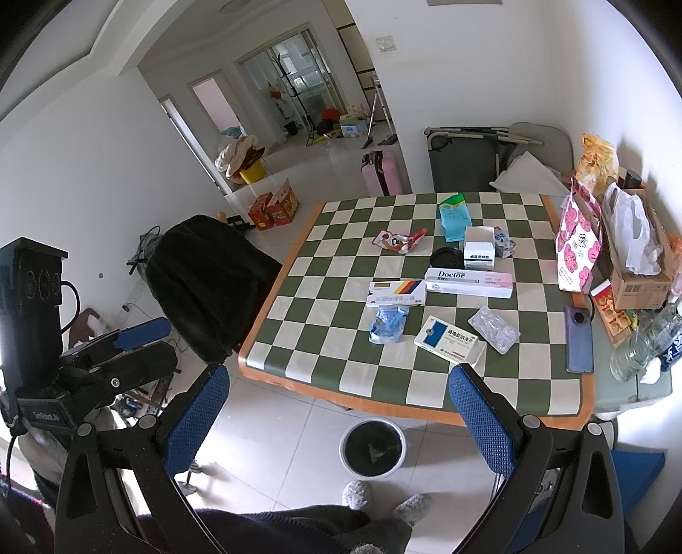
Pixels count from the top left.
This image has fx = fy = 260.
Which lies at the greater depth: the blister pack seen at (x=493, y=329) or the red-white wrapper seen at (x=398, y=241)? the red-white wrapper
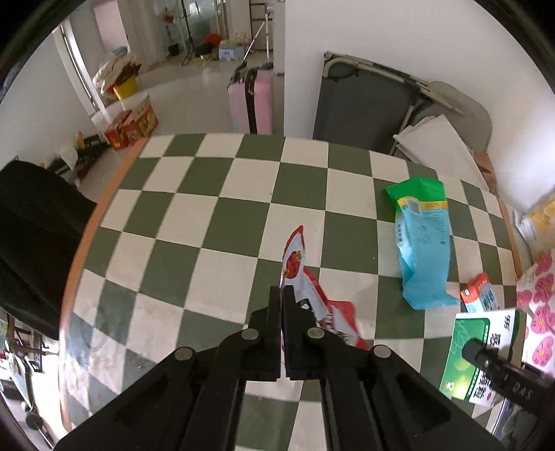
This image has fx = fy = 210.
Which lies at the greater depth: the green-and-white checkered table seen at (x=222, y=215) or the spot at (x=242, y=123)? the spot at (x=242, y=123)
